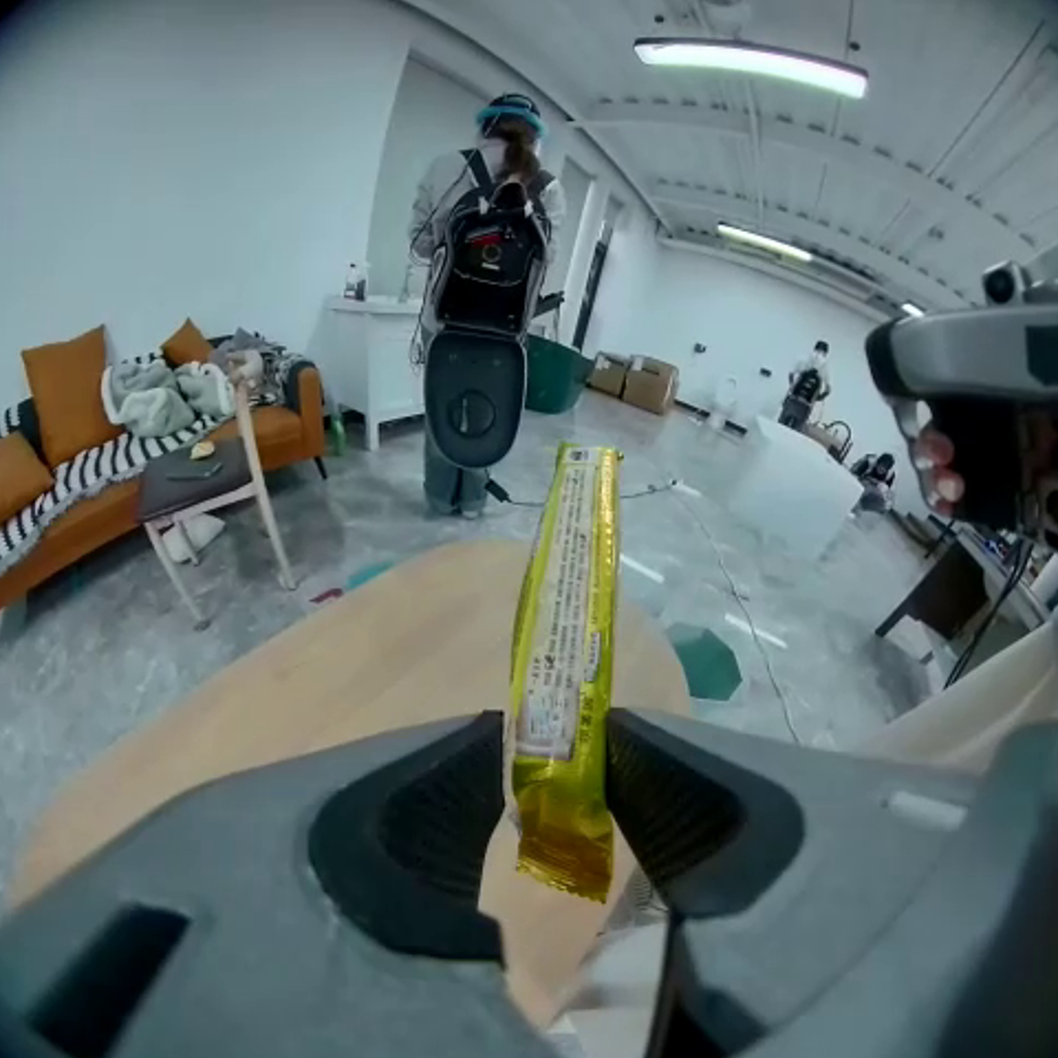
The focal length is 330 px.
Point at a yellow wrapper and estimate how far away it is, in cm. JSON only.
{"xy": [560, 673], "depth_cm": 11.0}
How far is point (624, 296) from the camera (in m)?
4.216
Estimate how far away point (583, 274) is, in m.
3.241
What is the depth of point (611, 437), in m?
2.839
